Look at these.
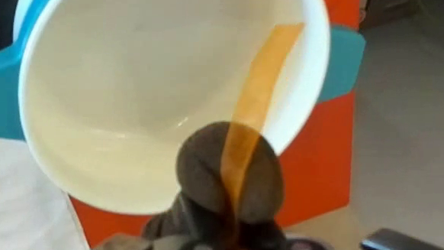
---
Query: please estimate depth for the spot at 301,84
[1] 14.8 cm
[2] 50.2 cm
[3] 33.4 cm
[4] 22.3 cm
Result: 4
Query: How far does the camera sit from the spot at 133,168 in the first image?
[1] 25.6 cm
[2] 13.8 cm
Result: 1
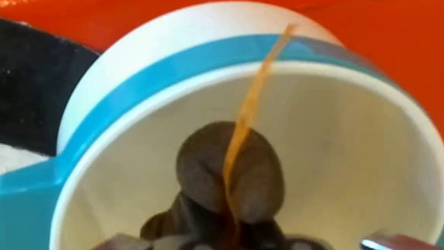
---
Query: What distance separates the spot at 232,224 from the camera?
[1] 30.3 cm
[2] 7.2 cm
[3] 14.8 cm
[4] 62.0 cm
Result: 3
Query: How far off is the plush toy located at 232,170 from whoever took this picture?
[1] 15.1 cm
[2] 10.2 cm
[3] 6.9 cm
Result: 1
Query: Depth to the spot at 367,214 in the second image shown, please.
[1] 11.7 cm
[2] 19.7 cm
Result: 2
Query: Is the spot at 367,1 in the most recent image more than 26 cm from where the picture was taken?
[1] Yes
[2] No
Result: 2
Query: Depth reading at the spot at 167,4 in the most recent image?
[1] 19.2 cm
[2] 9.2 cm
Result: 1
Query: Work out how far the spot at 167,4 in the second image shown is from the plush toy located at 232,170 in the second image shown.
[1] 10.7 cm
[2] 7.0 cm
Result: 2
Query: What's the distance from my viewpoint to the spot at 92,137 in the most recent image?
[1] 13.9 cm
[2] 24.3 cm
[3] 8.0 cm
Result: 1
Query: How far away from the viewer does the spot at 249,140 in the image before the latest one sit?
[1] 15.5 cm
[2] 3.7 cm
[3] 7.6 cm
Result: 1
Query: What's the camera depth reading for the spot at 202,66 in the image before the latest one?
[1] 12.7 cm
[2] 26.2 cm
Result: 2
